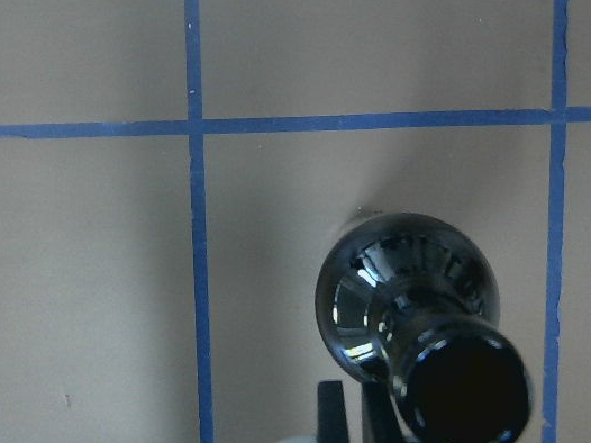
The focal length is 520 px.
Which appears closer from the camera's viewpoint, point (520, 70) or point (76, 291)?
point (520, 70)

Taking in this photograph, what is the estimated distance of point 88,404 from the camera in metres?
0.387

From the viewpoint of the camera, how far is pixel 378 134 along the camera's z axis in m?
0.345

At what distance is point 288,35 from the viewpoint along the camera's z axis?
34.5cm

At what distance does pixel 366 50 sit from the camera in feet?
1.117

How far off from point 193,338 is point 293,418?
0.299 ft

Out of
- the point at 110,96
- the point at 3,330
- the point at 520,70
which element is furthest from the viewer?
the point at 3,330

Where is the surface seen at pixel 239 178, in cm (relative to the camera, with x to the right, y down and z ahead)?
(-3.8, -3.0, 35.8)

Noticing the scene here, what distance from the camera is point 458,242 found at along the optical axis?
7.85 inches

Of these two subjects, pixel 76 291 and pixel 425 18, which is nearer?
pixel 425 18

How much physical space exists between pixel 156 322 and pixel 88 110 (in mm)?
155

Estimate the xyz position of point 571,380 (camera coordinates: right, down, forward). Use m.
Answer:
(0.189, 0.109, 0.347)

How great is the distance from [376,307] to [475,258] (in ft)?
0.158

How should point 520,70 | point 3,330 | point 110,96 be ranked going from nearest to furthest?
1. point 520,70
2. point 110,96
3. point 3,330

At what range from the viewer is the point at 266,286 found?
1.193 ft

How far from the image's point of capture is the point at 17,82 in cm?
36.8

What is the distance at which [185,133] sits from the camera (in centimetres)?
35.9

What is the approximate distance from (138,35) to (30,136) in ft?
0.343

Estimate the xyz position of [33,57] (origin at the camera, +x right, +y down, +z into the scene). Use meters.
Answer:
(-0.181, -0.113, 0.365)

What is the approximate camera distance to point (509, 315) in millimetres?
347

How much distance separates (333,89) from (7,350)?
0.992 feet

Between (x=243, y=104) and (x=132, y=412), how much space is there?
236 mm

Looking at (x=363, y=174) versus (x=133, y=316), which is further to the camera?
(x=133, y=316)
